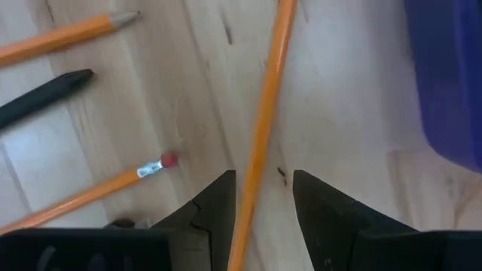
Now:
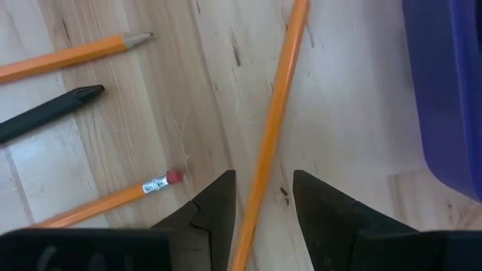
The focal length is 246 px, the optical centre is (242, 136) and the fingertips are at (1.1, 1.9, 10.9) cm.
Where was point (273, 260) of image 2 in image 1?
[274, 242]
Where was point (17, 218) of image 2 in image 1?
[15, 208]
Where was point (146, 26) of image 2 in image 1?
[133, 4]
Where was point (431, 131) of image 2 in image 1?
[431, 104]
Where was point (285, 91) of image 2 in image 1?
[279, 68]
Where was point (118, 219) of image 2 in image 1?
[114, 204]
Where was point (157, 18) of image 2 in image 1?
out of view
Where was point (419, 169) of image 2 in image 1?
[419, 145]
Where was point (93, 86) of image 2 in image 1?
[81, 70]
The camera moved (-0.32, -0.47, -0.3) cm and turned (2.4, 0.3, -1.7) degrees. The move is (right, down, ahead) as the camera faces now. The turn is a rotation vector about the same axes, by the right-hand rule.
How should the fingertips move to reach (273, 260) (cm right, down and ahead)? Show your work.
In image 1: (274, 242)
Lens distortion: small
Corrected for the turn = (274, 242) rotated by (-2.4, -0.3, 1.7) degrees = (270, 255)
Disparity in y = 255 - 260 = -5 px, too small to triangulate
Estimated depth ≈ 13.4 cm
Right of the camera = (x - centre x) · depth / focal length = (273 - 242) · 13.4 / 246 = 1.7 cm
Down from the camera = (y - centre y) · depth / focal length = (260 - 136) · 13.4 / 246 = 6.8 cm
Offset = (right, down, depth) - fingertips = (1.7, 6.8, 13.4) - (1.1, 1.9, 10.9) = (0.6, 4.9, 2.5) cm
Would closing now pinch that exact spot? no
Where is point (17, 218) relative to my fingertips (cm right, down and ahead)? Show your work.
In image 1: (15, 208)
Lens distortion: small
Corrected for the turn = (15, 208) rotated by (-2.4, -0.3, 1.7) degrees = (7, 213)
Disparity in x = 7 - 17 = -10 px
Pixels from centre = 7 - 242 = -235 px
Depth = (focal length · move right - pixels from centre · move ahead) / disparity = (246 · (-0.32) - (-235) · (-0.3)) / (-10) = (-78.72 - 70.5) / (-10) = -149.22 / (-10) = 14.9 cm
Right of the camera ≈ -13.8 cm
Down from the camera ≈ 5.0 cm
Offset = (right, down, depth) - fingertips = (-13.8, 5.0, 14.9) - (1.1, 1.9, 10.9) = (-14.9, 3.1, 4.0) cm
Would closing now pinch that exact spot? no
